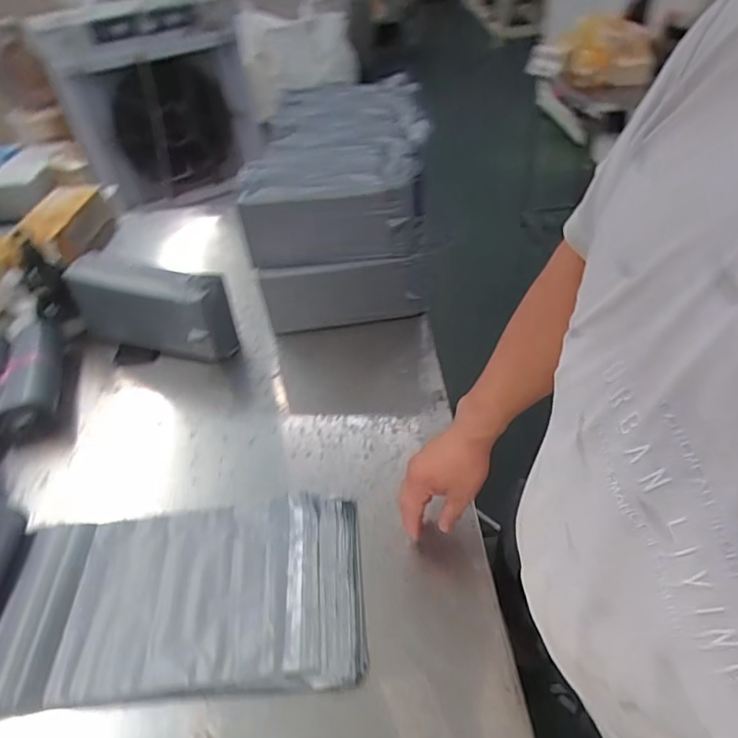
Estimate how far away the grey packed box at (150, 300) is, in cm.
103.4
